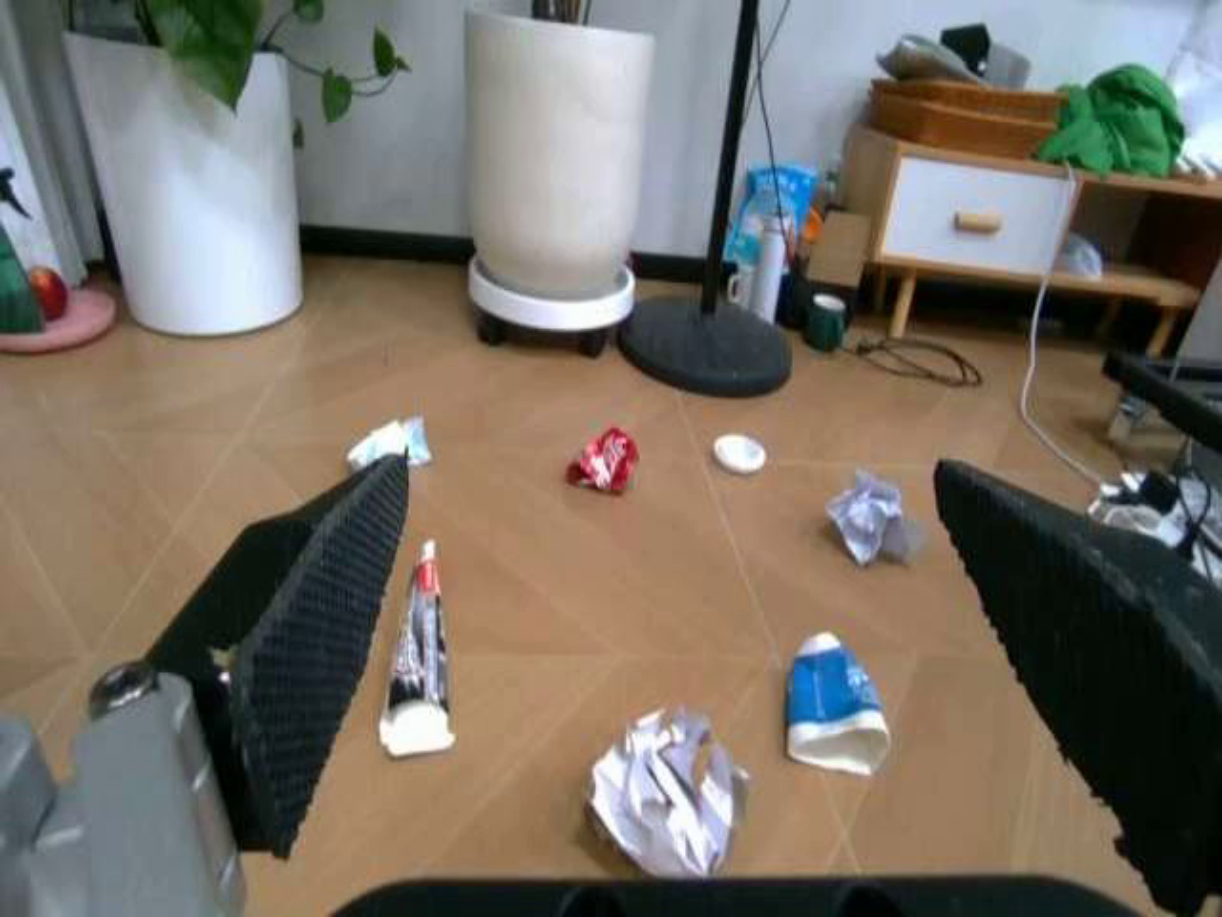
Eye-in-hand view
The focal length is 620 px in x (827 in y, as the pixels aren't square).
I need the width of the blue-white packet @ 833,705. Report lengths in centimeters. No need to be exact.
Just about 10 centimeters.
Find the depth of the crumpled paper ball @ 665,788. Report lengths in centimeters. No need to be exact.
55 centimeters, roughly.
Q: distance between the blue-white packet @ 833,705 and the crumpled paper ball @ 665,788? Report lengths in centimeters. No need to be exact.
About 25 centimeters apart.
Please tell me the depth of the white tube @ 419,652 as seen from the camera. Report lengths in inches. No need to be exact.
I'd say 27 inches.
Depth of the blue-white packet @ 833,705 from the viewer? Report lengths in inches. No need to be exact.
I'd estimate 27 inches.
